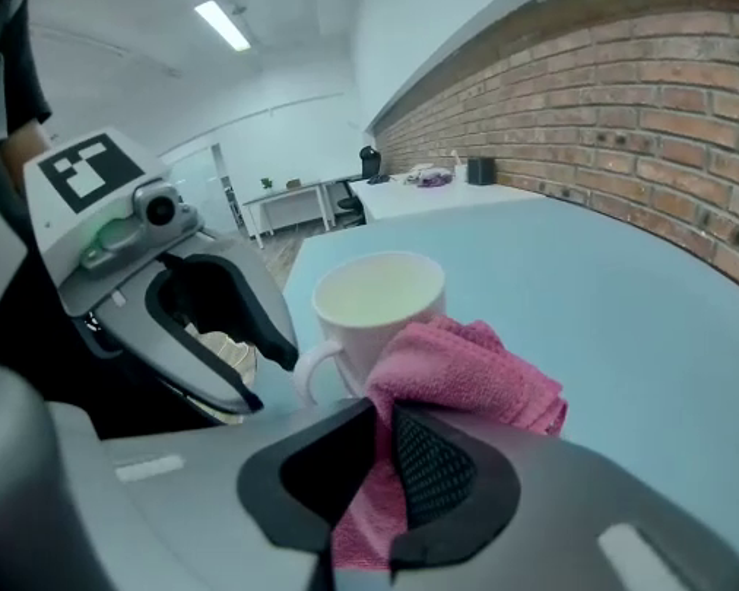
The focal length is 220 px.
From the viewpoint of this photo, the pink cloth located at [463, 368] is 3.4 inches away.
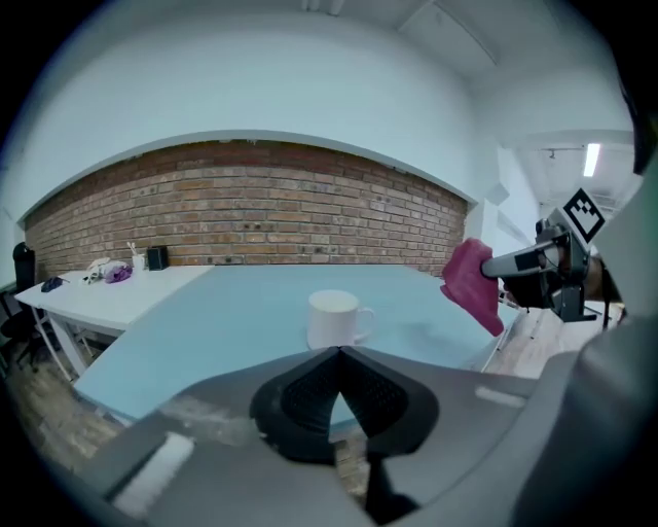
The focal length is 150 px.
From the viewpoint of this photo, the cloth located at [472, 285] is 6.7 inches away.
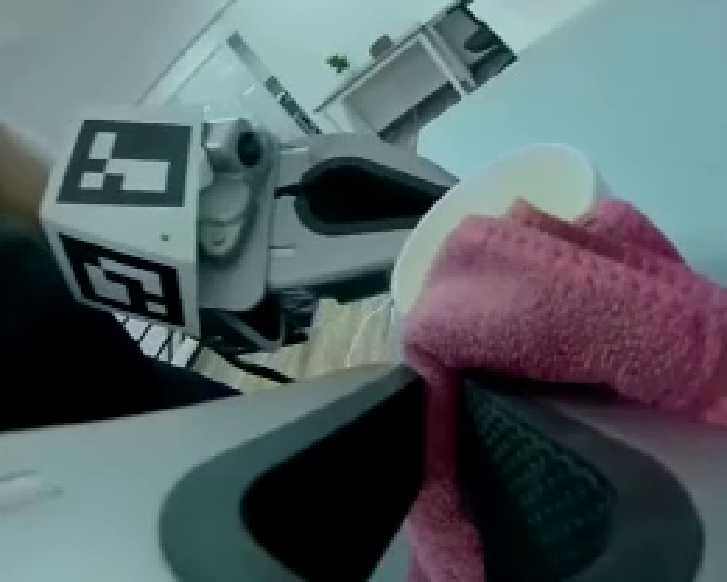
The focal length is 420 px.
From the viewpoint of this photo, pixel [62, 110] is 144.6 inches away.
